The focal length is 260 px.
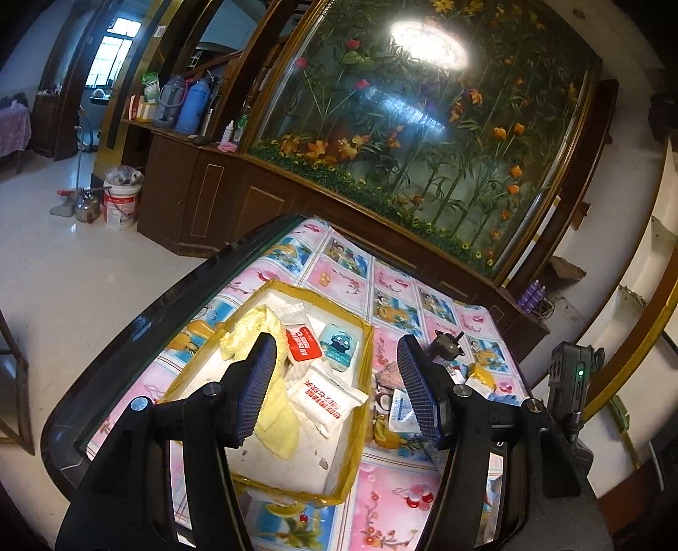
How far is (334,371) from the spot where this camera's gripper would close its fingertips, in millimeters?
253

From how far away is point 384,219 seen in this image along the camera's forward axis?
1.454 meters

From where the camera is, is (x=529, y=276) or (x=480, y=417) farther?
(x=529, y=276)

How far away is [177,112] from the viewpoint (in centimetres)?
117.8

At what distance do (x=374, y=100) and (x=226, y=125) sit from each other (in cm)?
88.8

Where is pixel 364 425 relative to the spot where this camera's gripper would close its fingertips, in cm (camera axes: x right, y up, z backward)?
(3.1, -12.7, -12.2)

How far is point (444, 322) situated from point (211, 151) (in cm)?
143.0

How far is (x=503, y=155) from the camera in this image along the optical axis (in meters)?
1.228

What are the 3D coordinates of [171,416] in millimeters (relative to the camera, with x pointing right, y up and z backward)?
(-52, -44, -62)

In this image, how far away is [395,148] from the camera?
1.319m

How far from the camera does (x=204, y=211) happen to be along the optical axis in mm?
1456

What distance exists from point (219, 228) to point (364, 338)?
1463 mm

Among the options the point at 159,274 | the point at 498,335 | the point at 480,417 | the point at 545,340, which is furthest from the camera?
the point at 545,340

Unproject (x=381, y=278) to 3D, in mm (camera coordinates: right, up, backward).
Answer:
(126, -4, -714)

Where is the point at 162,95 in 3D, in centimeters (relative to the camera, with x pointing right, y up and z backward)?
(-108.8, 114.5, -106.7)

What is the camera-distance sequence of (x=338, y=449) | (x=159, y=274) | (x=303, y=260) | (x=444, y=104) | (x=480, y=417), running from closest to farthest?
(x=480, y=417) → (x=338, y=449) → (x=303, y=260) → (x=444, y=104) → (x=159, y=274)

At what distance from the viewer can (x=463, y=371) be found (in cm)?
51.3

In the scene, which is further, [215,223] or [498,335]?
[215,223]

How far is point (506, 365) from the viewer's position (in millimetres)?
585

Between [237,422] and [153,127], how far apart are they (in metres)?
1.842

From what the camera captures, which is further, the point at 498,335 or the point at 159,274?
the point at 159,274

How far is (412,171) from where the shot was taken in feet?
4.534

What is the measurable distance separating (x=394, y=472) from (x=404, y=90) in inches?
62.26

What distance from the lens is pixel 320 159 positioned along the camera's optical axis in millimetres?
1373

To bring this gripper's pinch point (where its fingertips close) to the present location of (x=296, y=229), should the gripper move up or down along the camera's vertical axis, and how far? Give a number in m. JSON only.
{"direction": "up", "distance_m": 0.162}

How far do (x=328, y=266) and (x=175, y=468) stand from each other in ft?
1.714

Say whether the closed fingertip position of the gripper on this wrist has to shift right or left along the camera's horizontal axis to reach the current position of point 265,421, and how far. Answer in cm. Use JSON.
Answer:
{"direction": "left", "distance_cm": 7.4}
